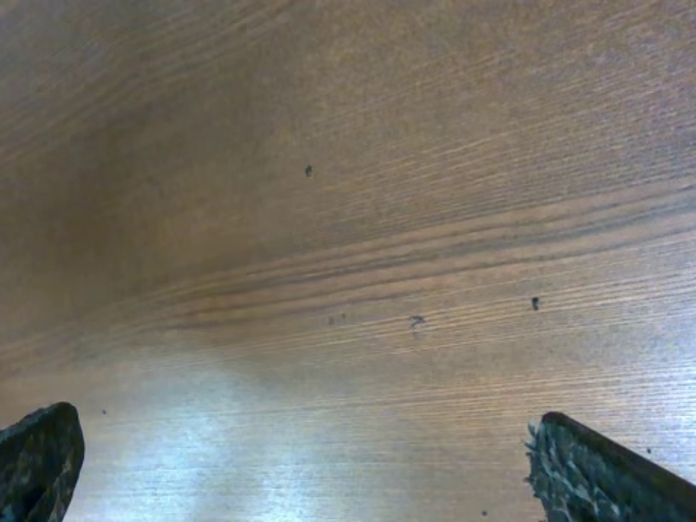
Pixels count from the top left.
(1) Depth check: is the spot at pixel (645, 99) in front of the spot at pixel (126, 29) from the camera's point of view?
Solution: Yes
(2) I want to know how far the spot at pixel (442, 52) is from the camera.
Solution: Somewhere near 246 mm.
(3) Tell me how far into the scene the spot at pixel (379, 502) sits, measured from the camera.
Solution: Somewhere near 321 mm.
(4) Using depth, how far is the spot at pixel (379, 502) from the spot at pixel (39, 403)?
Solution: ~331 mm
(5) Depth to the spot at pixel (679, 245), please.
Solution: Depth: 232 mm.
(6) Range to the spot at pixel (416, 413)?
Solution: About 297 mm.
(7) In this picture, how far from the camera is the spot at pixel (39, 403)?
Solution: It's 423 mm away.
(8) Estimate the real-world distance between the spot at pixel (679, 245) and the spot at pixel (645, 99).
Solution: Straight line: 70 mm.
